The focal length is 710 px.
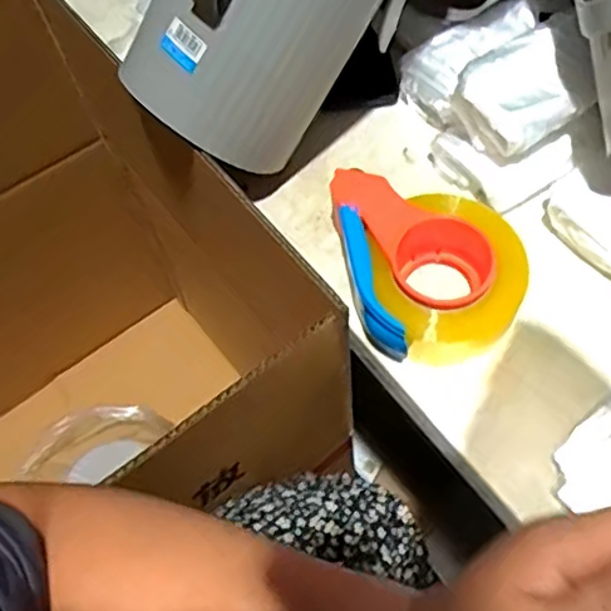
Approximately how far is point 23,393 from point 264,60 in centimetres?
91.0

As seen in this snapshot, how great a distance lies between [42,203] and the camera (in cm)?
96.8

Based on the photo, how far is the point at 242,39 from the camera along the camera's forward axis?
508 millimetres

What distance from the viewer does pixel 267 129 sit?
56.1cm

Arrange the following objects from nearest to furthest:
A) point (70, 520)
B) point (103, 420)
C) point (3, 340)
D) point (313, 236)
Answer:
point (70, 520) → point (313, 236) → point (103, 420) → point (3, 340)

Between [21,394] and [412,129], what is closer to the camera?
[412,129]

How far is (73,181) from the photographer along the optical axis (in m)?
0.968

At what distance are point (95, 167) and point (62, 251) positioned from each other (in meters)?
0.166

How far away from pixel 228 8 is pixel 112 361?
90.3 cm

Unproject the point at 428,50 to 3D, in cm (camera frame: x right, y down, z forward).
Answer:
(11.7, -24.2, 65.4)

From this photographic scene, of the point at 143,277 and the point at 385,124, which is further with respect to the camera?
the point at 143,277

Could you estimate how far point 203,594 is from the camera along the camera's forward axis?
300 mm

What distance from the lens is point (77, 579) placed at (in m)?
0.312

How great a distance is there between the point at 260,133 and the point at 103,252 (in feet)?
2.089

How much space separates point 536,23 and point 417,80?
0.397 ft

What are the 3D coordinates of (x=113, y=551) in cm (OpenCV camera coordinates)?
(-8.4, 10.8, 32.2)

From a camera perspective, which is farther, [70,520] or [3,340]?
[3,340]

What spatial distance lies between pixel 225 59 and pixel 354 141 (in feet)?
0.581

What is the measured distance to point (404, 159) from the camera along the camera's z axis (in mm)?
645

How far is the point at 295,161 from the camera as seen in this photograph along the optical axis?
2.120ft

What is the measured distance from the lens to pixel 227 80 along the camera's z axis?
526 millimetres

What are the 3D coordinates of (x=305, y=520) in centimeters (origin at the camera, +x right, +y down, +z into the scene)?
(0.1, 15.7, 52.7)

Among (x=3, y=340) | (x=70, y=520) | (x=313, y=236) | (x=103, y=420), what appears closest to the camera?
(x=70, y=520)
